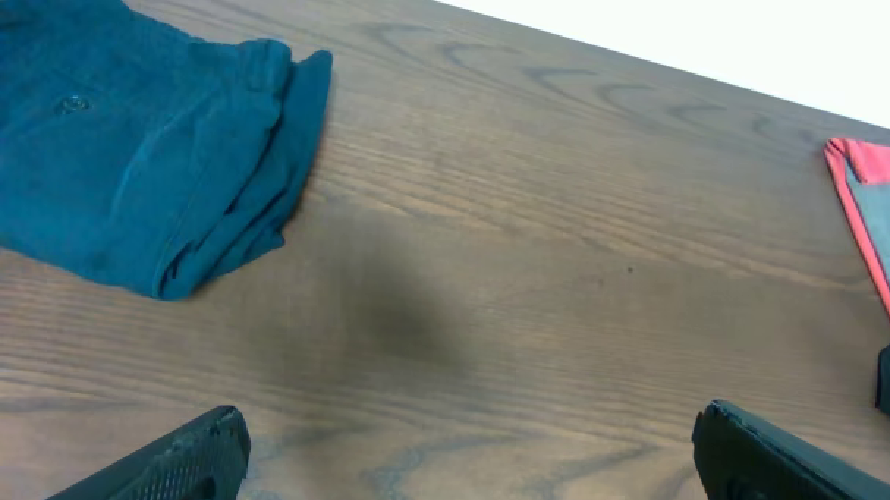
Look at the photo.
Relative to the jaws and in their own frame, the cloth located at (162, 122) is 23.9 centimetres to the left, 0.9 centimetres up and 30.3 centimetres forward.
